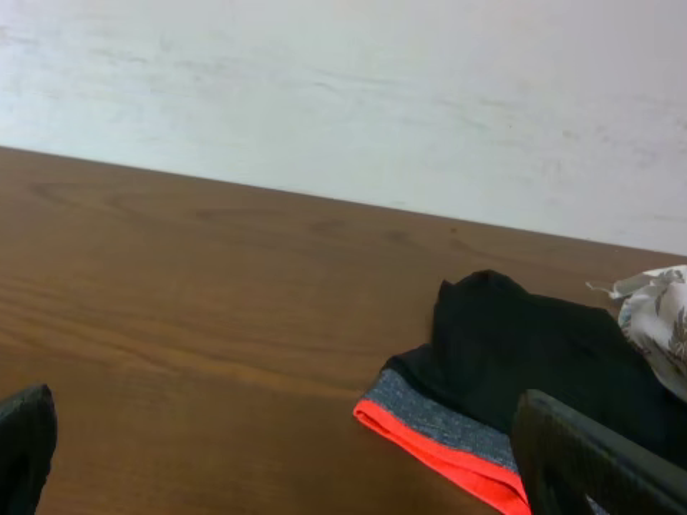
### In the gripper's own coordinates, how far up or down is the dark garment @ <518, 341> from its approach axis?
down: 4.9 inches

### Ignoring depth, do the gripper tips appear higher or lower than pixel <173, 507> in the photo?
higher

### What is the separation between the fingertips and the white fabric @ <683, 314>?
14.0 inches

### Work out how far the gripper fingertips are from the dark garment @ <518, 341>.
11.7 inches

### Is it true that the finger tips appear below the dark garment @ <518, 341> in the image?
yes

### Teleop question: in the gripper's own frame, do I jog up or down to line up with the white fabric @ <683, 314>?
down

